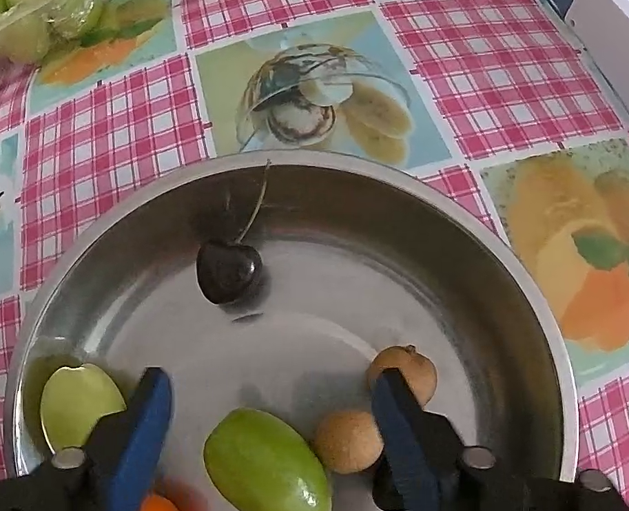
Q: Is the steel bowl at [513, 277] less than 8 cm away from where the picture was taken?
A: Nope.
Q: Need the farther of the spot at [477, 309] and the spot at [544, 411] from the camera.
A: spot at [477, 309]
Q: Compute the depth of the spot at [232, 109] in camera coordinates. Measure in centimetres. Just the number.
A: 21.5
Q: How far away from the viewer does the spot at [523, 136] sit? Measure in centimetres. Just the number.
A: 20.1
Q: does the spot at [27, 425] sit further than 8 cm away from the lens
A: Yep.
